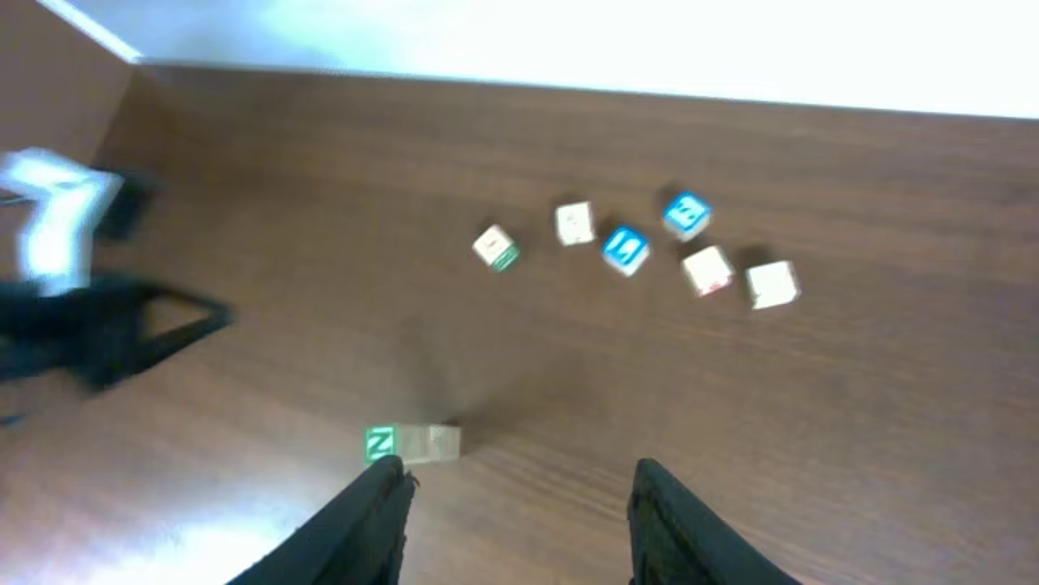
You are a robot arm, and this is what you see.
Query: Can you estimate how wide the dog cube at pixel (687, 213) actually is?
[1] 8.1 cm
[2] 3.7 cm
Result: [2]
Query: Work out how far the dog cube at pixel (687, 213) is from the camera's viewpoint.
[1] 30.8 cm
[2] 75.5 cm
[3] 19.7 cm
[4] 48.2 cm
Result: [4]
